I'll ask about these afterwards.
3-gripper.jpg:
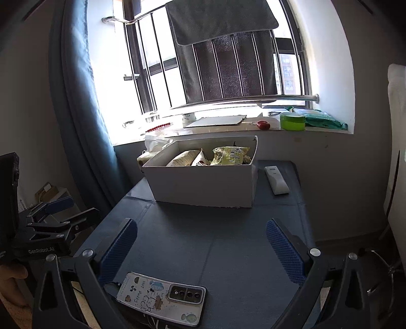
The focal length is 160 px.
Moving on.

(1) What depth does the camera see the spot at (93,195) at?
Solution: Approximately 30.5in
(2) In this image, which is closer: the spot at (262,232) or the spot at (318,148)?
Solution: The spot at (262,232)
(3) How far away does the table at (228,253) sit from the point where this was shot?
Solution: Approximately 10.6in
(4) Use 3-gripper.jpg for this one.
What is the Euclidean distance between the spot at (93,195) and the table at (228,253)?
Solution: Approximately 33.9in
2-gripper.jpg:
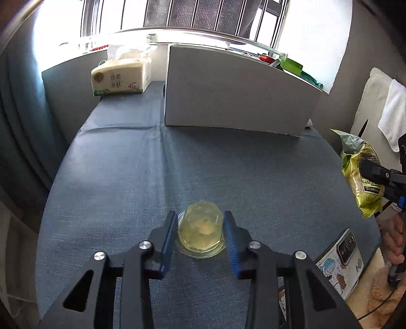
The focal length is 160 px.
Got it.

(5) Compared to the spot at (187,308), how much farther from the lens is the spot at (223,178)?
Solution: Approximately 3.5in
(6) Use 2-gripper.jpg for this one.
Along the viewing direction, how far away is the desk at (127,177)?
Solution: Approximately 5.9in
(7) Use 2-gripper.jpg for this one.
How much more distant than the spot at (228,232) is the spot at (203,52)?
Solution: Approximately 2.0in
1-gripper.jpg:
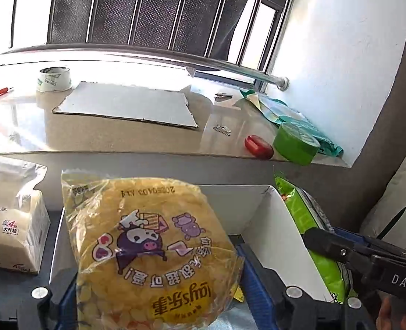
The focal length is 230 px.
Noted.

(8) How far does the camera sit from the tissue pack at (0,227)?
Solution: Approximately 6.8in
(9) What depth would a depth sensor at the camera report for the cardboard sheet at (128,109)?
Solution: Approximately 16.5in
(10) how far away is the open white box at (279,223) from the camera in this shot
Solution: Approximately 12.5in
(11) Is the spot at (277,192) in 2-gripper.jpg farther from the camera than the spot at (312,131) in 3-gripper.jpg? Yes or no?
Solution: No
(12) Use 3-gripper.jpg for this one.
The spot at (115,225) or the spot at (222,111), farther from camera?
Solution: The spot at (222,111)
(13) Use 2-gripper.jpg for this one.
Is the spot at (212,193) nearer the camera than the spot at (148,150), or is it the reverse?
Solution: The spot at (212,193)
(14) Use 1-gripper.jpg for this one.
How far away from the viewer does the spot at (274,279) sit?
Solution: Approximately 3.3in
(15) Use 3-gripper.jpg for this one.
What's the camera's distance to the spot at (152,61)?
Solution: Approximately 34.7in
